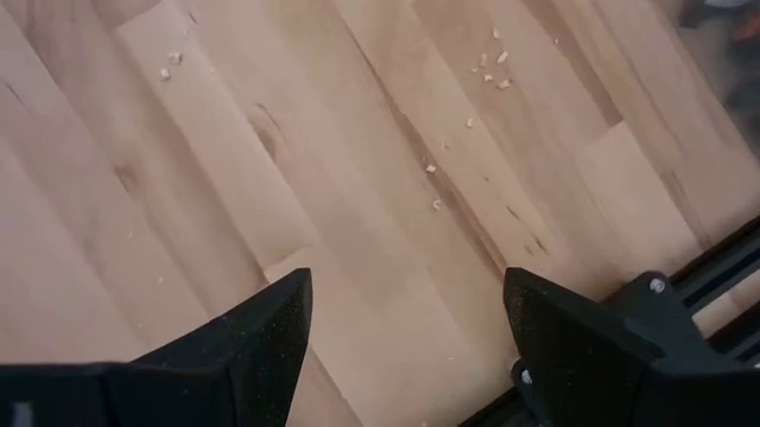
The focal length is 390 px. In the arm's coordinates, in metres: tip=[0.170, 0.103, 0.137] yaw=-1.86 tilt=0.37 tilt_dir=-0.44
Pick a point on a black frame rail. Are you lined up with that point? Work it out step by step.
Black frame rail: pixel (688, 295)
Spot straight below the gripper: (380, 244)
Error right in the image ≈ 0.213 m
Error up in the image ≈ -0.036 m
Image right, in the arm's axes = (cos(yaw), sin(yaw)) = (cos(-1.86), sin(-1.86)) = (-0.285, -0.958)
Image up, in the arm's axes = (-sin(yaw), cos(yaw)) = (0.958, -0.285)
Move = error right × image right + error up × image up = 0.213 × (-0.285, -0.958) + (-0.036) × (0.958, -0.285) = (-0.095, -0.194) m
New position = tip + move = (0.170, 0.103) + (-0.095, -0.194) = (0.075, -0.091) m
Length of the move = √((-0.095)² + (-0.194)²) = 0.216 m
Lined up (within 0.02 m)? 0.216 ≥ 0.02, so no
